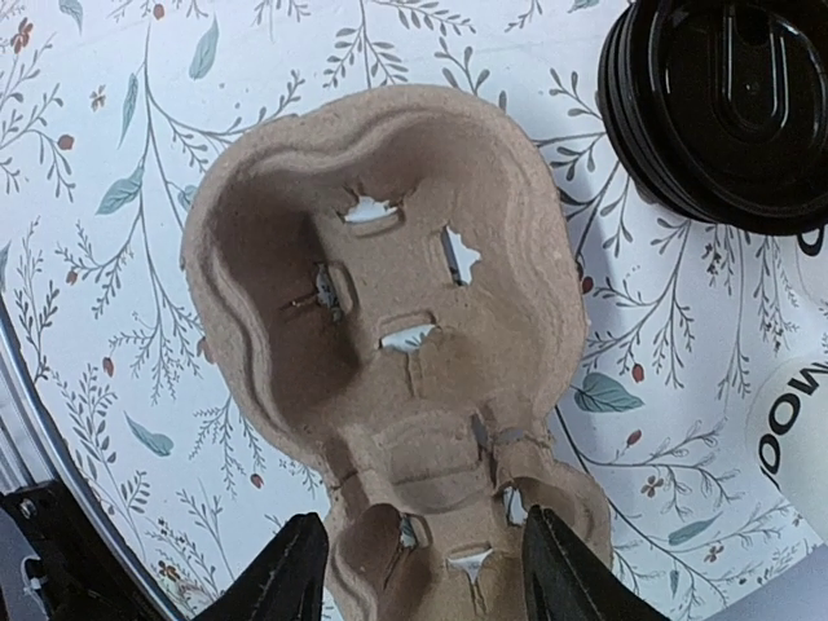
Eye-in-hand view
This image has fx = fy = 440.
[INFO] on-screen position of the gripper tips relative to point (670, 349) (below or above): Below
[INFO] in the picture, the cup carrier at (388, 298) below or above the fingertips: Above
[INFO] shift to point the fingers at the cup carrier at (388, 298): Left 1.1 cm; up 2.3 cm
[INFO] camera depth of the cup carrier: 15.7 cm
